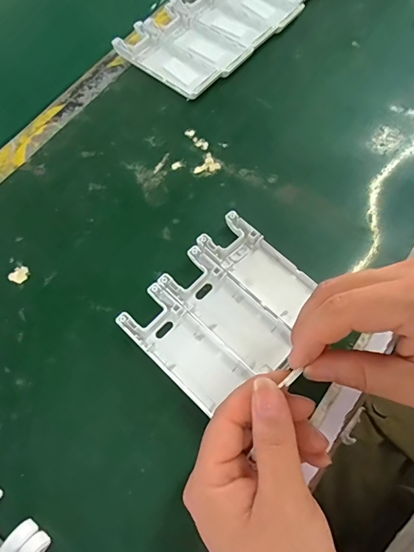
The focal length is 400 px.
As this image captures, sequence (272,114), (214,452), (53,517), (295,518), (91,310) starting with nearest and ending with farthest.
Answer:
(295,518) < (214,452) < (53,517) < (91,310) < (272,114)

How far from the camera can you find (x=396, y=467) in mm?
319

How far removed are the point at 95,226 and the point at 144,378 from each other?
0.128 meters

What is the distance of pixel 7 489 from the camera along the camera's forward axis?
0.234 meters

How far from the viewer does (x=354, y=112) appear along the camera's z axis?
1.188ft

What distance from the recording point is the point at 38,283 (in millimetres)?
297

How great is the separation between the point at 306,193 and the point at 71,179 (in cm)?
19.2

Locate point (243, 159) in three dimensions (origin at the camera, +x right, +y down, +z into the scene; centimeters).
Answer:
(3.0, -9.8, 33.9)

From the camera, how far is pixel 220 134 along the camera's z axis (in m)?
0.350

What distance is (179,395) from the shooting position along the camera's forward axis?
0.254 metres

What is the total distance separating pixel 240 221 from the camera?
30.3cm

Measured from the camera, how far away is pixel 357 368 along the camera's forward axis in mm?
186

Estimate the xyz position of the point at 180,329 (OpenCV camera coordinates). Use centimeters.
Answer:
(-1.8, 3.6, 27.5)

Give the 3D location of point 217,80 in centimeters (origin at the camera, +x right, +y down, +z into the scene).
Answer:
(0.9, -18.0, 37.3)

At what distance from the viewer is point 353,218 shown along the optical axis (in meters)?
0.308

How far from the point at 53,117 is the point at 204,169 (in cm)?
15.0

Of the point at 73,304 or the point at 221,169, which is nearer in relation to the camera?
the point at 73,304

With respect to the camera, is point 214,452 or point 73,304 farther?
point 73,304

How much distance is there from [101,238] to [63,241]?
0.029 metres

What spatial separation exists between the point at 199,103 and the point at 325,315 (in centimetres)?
26.0

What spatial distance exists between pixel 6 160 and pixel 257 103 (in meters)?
0.225

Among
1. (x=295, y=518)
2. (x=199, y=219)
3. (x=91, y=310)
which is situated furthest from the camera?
(x=199, y=219)

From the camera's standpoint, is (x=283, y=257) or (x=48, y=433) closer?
(x=48, y=433)
